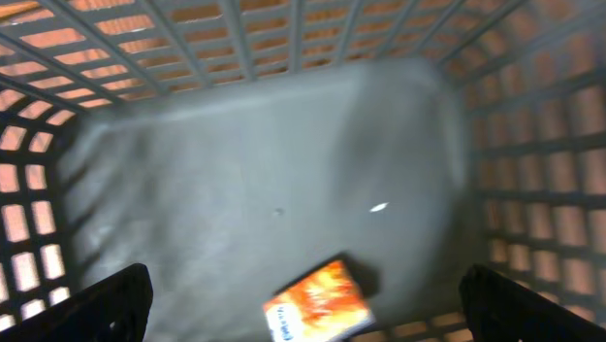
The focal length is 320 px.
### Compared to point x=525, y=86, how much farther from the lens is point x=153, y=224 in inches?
Approx. 2.4 inches.

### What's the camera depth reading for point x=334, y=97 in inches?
Approx. 11.2 inches.

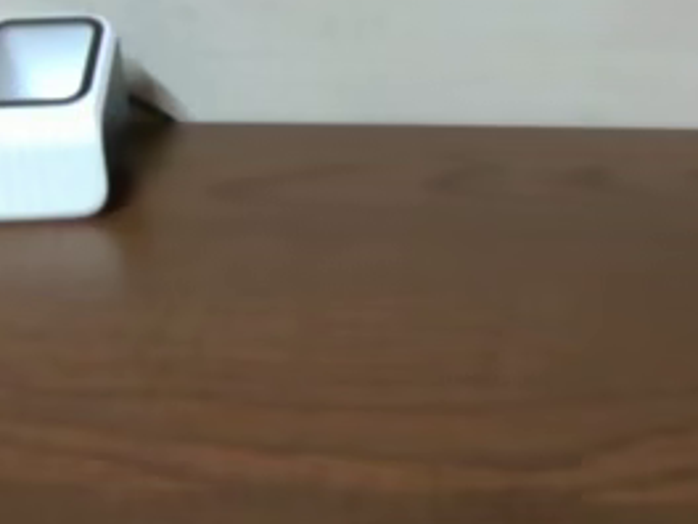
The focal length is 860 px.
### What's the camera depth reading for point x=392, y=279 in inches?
Approx. 17.5 inches.

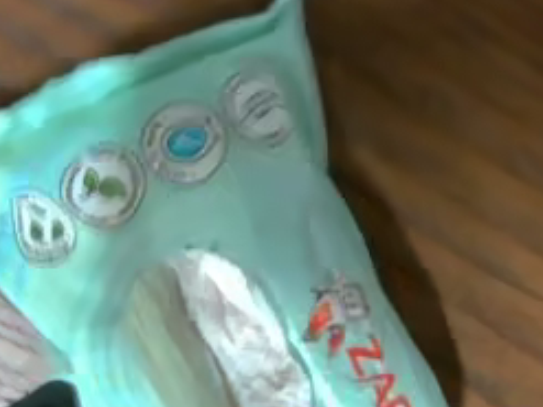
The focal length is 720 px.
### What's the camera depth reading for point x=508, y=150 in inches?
Approx. 6.2 inches.

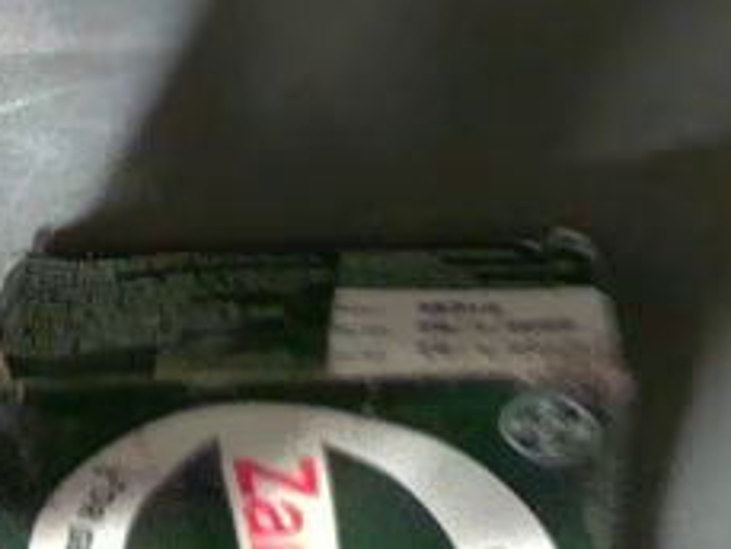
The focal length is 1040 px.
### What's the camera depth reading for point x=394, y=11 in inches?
Approx. 3.8 inches.

